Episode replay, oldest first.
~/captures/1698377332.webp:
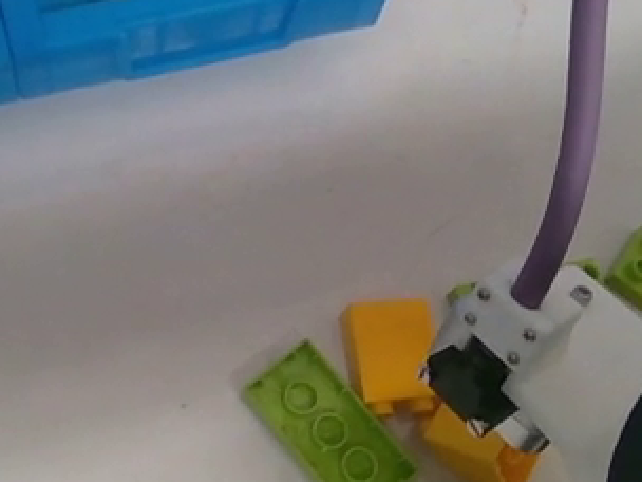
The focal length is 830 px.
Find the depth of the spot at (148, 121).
around 35 centimeters

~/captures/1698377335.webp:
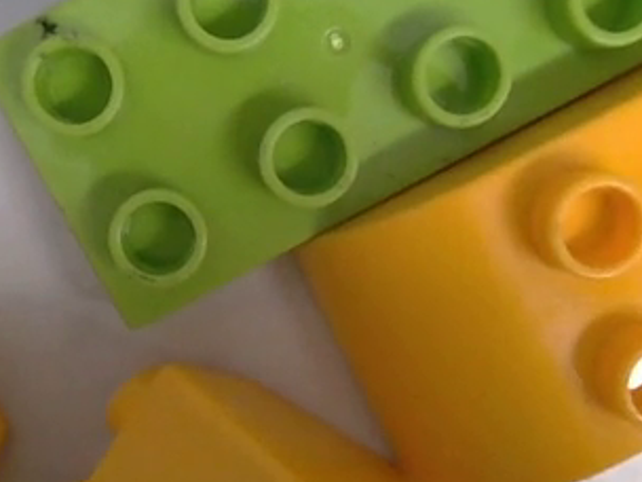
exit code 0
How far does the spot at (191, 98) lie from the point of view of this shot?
around 8 centimeters

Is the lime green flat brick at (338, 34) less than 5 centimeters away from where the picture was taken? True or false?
false

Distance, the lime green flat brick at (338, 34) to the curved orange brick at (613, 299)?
around 4 centimeters

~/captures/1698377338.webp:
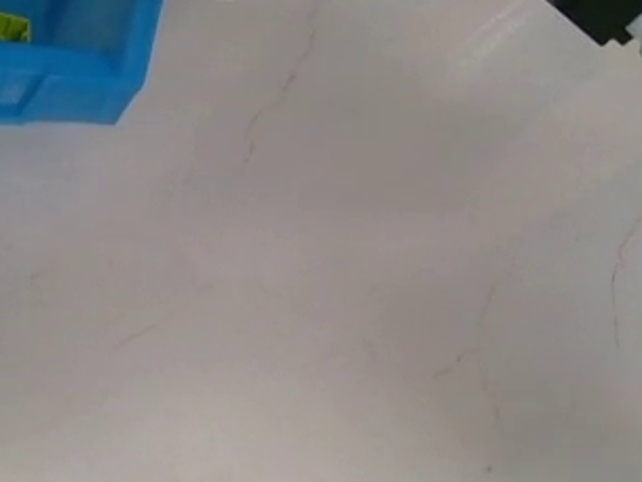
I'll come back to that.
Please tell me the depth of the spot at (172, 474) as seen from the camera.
around 32 centimeters

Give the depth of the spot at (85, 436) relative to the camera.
around 31 centimeters

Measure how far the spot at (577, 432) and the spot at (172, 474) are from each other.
around 25 centimeters

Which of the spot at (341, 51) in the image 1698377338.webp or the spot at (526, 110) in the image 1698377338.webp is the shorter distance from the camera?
the spot at (341, 51) in the image 1698377338.webp

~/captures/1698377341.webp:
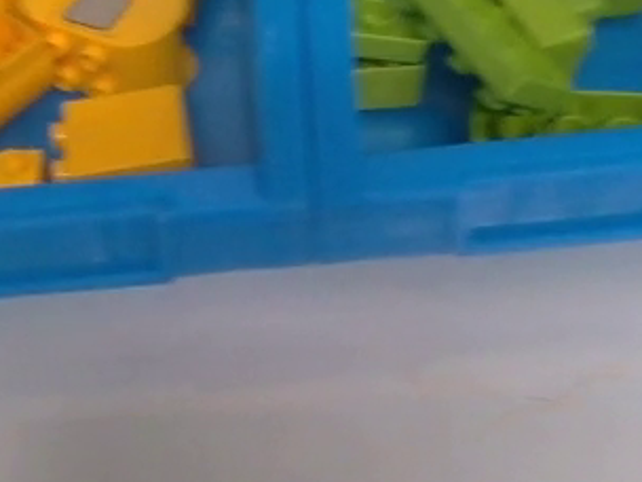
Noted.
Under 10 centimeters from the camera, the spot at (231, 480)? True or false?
false

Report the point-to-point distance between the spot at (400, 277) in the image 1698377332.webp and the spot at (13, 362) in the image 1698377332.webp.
around 16 centimeters

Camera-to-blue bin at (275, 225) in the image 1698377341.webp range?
around 23 centimeters

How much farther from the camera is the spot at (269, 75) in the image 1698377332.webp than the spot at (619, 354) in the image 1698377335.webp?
29 centimeters

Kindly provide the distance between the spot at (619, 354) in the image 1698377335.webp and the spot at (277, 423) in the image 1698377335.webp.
around 3 centimeters

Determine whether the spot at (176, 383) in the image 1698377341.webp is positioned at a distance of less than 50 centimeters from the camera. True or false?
true

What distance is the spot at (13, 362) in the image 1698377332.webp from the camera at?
around 29 centimeters

